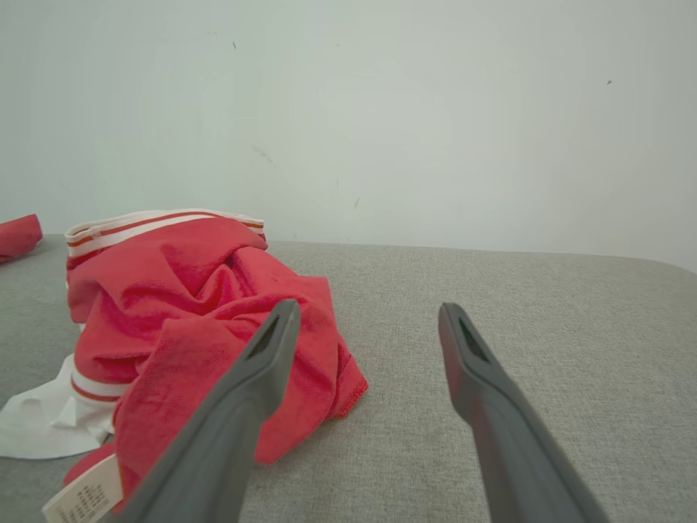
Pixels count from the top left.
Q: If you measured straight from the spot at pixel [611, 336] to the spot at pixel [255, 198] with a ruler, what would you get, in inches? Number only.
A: 21.6
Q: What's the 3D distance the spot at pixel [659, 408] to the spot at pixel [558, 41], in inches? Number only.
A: 18.7
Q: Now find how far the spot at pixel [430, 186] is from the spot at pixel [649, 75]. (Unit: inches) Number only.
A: 13.1
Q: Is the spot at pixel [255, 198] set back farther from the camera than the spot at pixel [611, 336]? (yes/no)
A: yes
